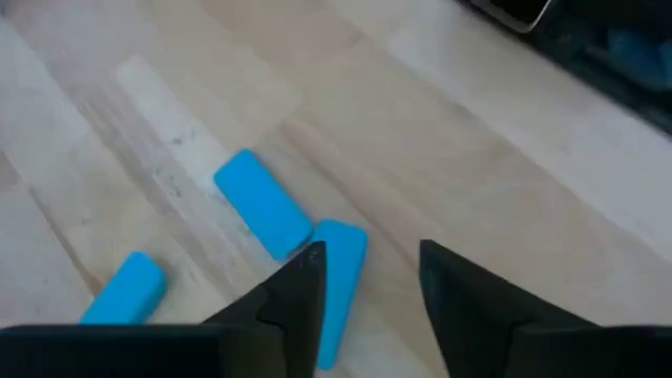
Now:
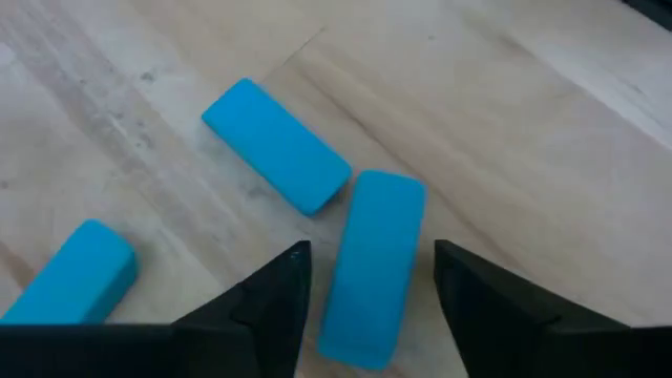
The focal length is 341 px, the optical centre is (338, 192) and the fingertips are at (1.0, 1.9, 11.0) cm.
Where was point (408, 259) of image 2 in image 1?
[351, 286]
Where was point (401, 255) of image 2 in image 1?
[344, 286]
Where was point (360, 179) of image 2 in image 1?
[319, 227]
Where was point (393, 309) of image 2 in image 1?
[336, 325]
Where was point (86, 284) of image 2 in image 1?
[132, 296]
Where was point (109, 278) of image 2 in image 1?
[147, 293]
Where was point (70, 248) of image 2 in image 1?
[125, 269]
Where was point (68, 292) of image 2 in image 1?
[121, 302]
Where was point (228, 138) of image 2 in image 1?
[229, 193]
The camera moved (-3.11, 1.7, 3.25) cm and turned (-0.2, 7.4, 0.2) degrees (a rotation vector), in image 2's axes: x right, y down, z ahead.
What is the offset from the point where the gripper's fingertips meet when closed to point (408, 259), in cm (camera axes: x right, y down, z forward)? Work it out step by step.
Match in image 1: (351, 286)
Lens distortion: small
With the camera's turn undone = (351, 286) rotated by (0.2, -7.4, -0.2) degrees = (307, 285)
Parallax in x = 307 - 408 = -101 px
Pixels from centre = 307 - 338 = -31 px
Depth = (focal length * move right - pixels from centre * move ahead) / parallax = (341 * (-3.11) - (-31) * 3.25) / (-101) = (-1060.51 - (-100.75)) / (-101) = -959.76 / (-101) = 9.5 cm
Right of the camera = (x - centre x) * depth / focal length = (408 - 338) * 9.5 / 341 = 2.0 cm
Down from the camera = (y - centre y) * depth / focal length = (259 - 192) * 9.5 / 341 = 1.9 cm
Offset = (right, down, depth) - fingertips = (2.0, 1.9, 9.5) - (1.0, 1.9, 11.0) = (1.0, 0.0, -1.5) cm
Would the fingertips close on that exact spot? yes
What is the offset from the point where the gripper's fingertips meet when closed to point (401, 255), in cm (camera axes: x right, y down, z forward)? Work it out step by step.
Match in image 1: (344, 286)
Lens distortion: small
With the camera's turn undone = (344, 286) rotated by (0.2, -7.4, -0.2) degrees = (300, 285)
Parallax in x = 300 - 401 = -101 px
Pixels from centre = 300 - 338 = -38 px
Depth = (focal length * move right - pixels from centre * move ahead) / parallax = (341 * (-3.11) - (-38) * 3.25) / (-101) = (-1060.51 - (-123.5)) / (-101) = -937.01 / (-101) = 9.3 cm
Right of the camera = (x - centre x) * depth / focal length = (401 - 338) * 9.3 / 341 = 1.7 cm
Down from the camera = (y - centre y) * depth / focal length = (255 - 192) * 9.3 / 341 = 1.7 cm
Offset = (right, down, depth) - fingertips = (1.7, 1.7, 9.3) - (1.0, 1.9, 11.0) = (0.7, -0.2, -1.7) cm
Would the fingertips close on that exact spot? yes
